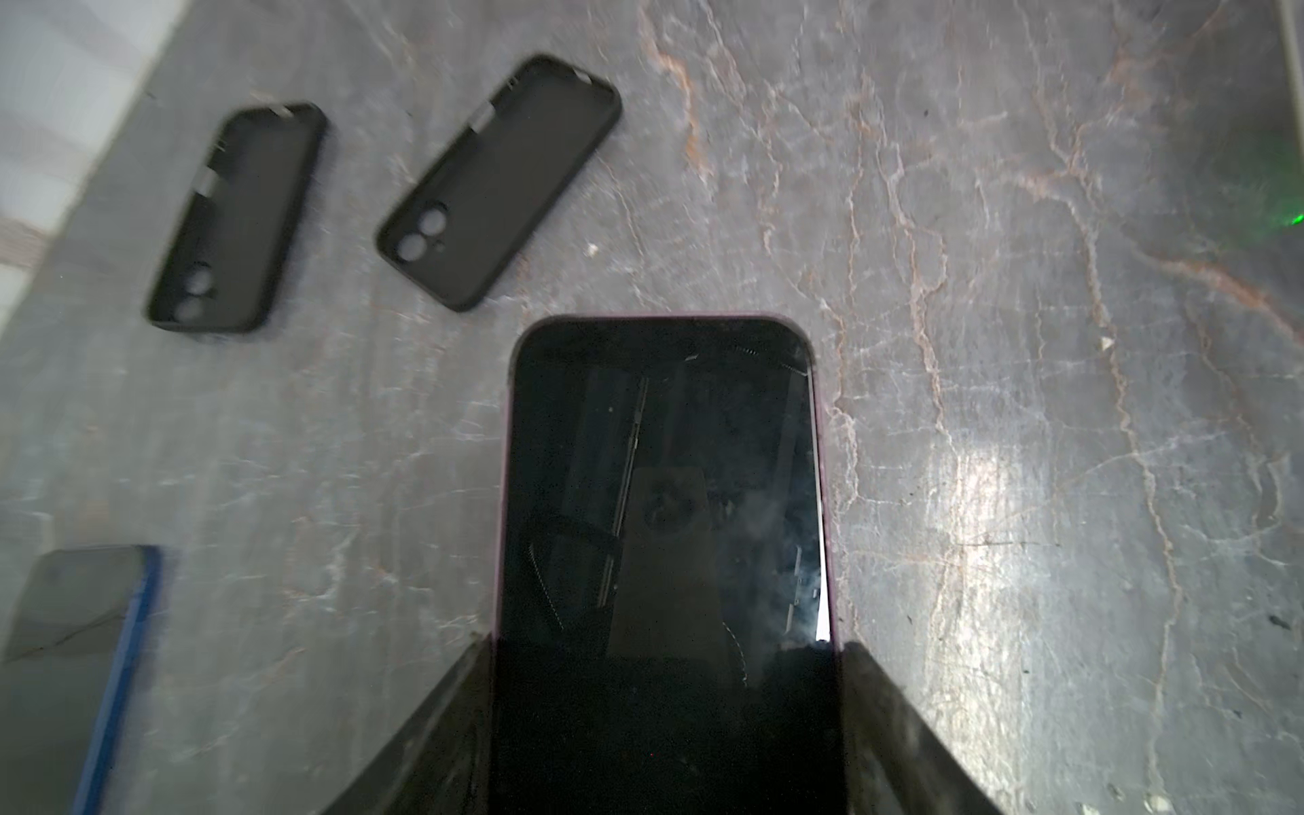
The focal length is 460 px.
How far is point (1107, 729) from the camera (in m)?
0.156
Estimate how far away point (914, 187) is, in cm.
22.0
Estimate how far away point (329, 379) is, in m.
0.246
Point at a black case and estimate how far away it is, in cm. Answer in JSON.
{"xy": [233, 239], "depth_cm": 28.0}
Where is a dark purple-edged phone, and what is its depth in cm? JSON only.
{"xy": [667, 666], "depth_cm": 8.5}
